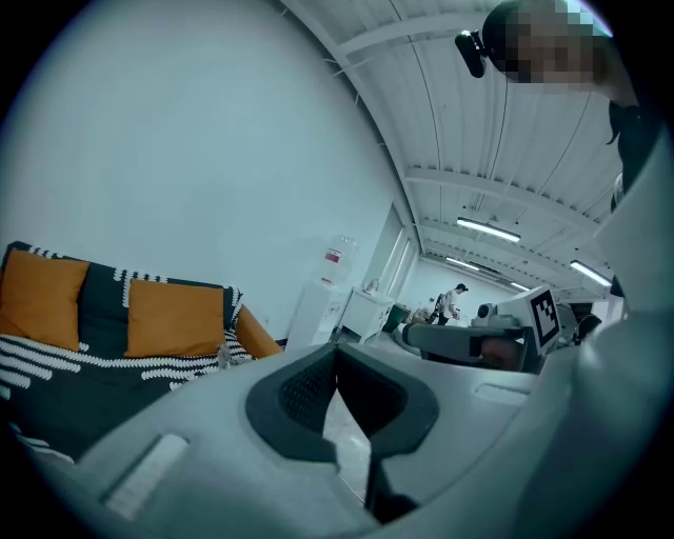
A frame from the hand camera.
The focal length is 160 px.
Operator: The point at (294, 165) and the point at (430, 168): which one is nearer to the camera?
Robot: the point at (294, 165)
Operator: What's farther from the viewpoint: the point at (237, 262) or the point at (463, 312)?
Robot: the point at (463, 312)
Operator: Who's closer to the camera, the point at (397, 159) or the point at (299, 328)?
Robot: the point at (299, 328)
Operator: How far away from the viewer does the point at (271, 137) sit?
Robot: 2.8ft
Operator: How far is the point at (397, 159) located from the point at (271, 137)?
Robot: 5.9ft
